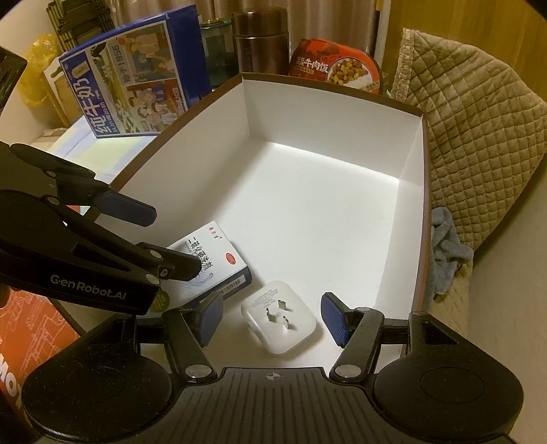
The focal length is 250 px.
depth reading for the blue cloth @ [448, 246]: 49.8 centimeters
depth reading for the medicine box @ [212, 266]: 22.4 centimeters
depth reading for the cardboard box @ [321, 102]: 28.8 centimeters
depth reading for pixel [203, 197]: 31.6 centimeters
